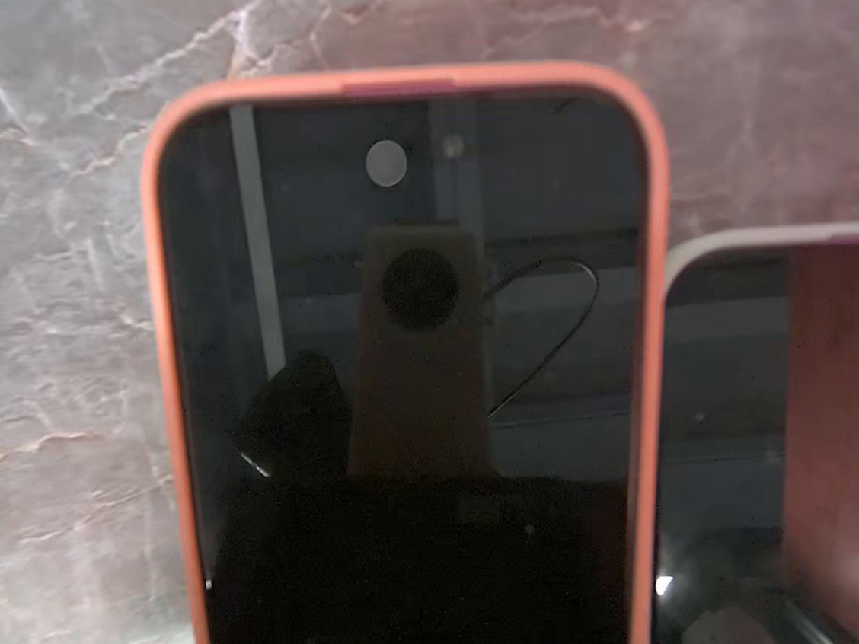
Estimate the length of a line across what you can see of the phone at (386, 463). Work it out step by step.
Actual size ~ 7.5 cm
Edges: (174, 466), (655, 460)
Size in the image = sqrt((655 - 174)**2 + (466 - 460)**2) = 481 px
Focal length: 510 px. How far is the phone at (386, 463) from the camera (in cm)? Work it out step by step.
Depth = focal length * actual size / size in the image = 510 * 7.5 / 481 = 8.0 cm
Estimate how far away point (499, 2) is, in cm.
9.7
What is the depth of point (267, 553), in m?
0.085
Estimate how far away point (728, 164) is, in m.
0.097
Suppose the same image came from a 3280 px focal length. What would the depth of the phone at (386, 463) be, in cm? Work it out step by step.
Depth = focal length * actual size / size in the image = 3280 * 7.5 / 481 = 51.1 cm
